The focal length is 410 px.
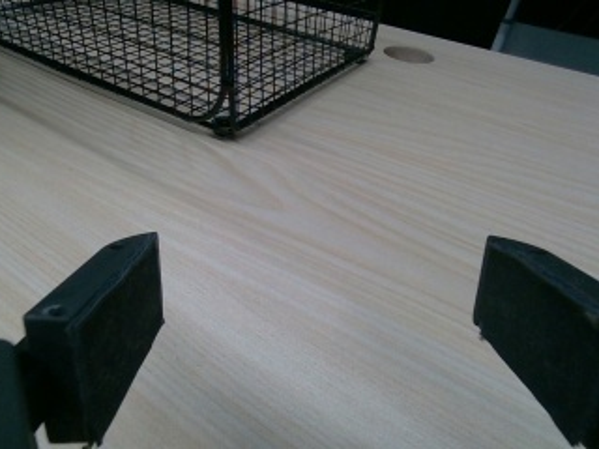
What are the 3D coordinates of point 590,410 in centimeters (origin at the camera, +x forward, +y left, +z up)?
(6.4, -4.4, -2.8)

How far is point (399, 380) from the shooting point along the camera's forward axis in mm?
137

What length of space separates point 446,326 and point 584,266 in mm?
83

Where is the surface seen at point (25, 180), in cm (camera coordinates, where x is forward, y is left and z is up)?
(19.6, 13.8, 2.2)

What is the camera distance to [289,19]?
0.421 m

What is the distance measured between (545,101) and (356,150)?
0.621 ft

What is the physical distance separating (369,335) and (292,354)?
0.097ft

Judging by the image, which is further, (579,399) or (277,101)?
(277,101)

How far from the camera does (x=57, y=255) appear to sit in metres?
0.162

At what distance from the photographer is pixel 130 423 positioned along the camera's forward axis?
0.117m

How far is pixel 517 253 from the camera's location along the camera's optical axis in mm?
84

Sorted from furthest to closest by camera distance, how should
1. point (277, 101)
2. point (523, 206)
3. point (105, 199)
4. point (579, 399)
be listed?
point (277, 101) > point (523, 206) > point (105, 199) > point (579, 399)

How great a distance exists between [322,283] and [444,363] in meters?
0.053

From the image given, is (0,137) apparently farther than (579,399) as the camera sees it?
Yes

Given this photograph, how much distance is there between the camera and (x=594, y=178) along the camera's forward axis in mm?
249

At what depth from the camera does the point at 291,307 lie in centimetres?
15.5

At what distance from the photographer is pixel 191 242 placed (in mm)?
176
